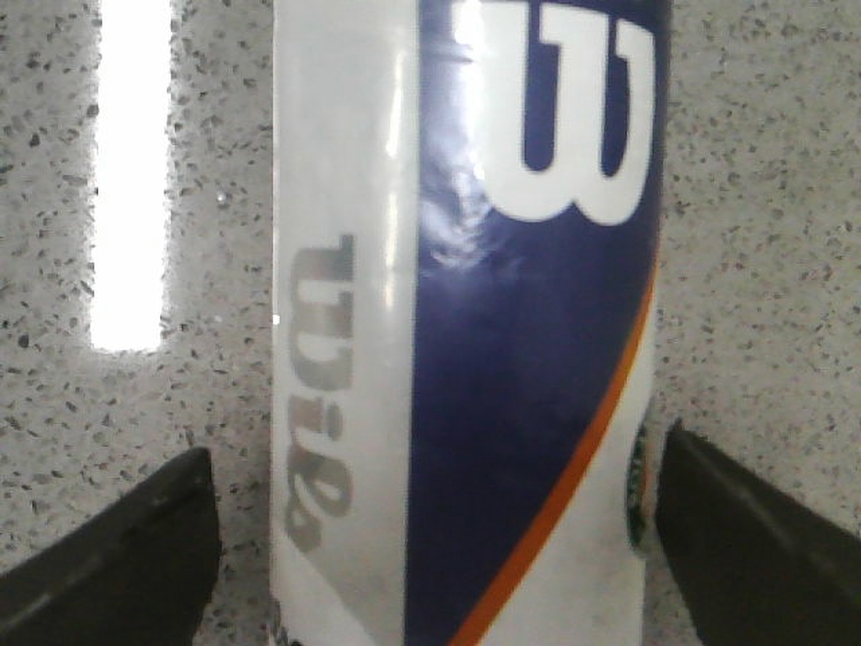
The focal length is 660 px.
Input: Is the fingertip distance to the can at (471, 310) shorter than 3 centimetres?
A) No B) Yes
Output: A)
